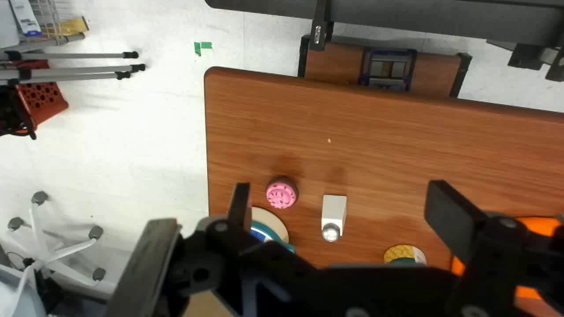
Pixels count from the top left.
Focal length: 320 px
### camera to the spot at x=155, y=72 distance pls
approx. 128.1 centimeters

### Measure the straight-line distance from the spot at x=446, y=256 to the spot at x=405, y=46.
approx. 78.2 centimeters

### Find out if the spot at x=93, y=275 is farther than 400 centimeters from the camera
no

